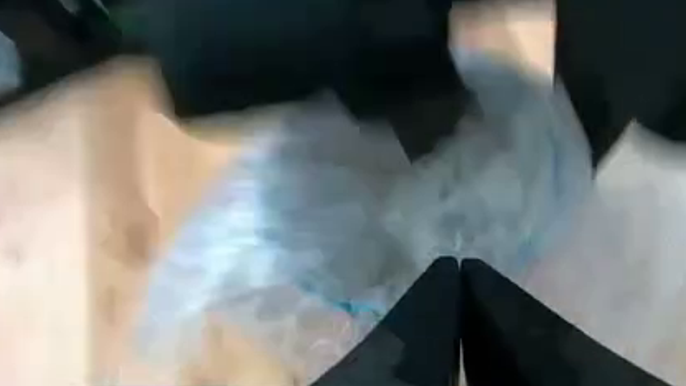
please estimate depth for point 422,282 The depth is 8.9 centimetres.
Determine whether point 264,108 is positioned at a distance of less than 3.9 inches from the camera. No
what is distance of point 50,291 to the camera I'd estimate 33.1 centimetres.
